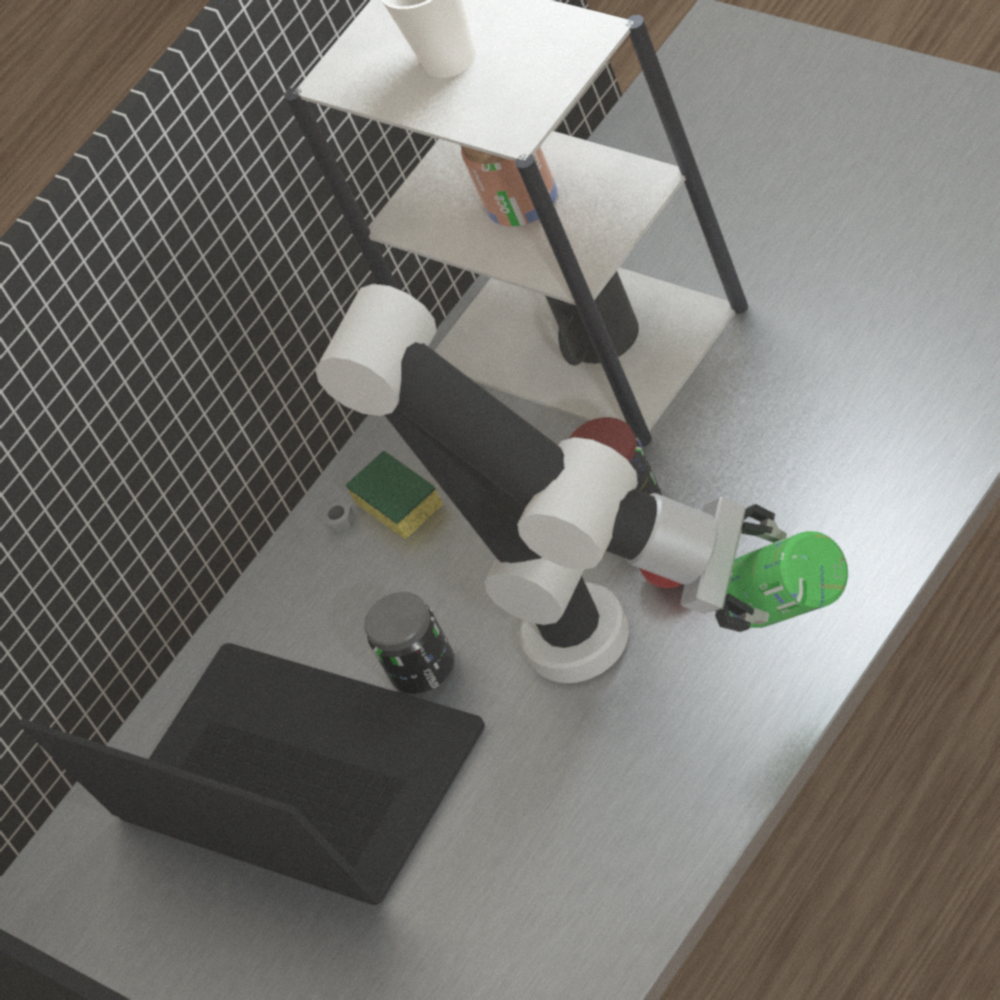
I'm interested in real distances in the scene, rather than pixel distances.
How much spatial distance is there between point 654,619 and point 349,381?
20.28 inches

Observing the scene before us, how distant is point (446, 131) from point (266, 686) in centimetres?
65.8

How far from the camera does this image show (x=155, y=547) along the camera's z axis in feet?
12.56

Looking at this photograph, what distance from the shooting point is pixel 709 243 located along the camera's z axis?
3548mm

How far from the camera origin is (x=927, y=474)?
11.161 feet

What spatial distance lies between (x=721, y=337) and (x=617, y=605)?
409 millimetres

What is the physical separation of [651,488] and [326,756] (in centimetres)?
46.2

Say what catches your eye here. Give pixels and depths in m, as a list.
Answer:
- jar [790,576]: 3.057 m
- laptop [291,754]: 3.412 m

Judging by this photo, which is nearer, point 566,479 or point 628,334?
point 566,479

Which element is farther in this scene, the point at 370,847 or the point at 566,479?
the point at 370,847

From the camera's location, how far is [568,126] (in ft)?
13.90

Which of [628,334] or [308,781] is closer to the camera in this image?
[308,781]

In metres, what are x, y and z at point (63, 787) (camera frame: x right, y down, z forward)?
(-0.533, 0.351, 3.828)

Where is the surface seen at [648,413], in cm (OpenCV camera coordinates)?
(16.9, -9.9, 357.3)

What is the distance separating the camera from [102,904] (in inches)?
133.05

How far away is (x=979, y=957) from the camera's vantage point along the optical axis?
402.9 centimetres

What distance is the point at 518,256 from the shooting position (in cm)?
346.7

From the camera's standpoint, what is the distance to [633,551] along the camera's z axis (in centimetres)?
306.1
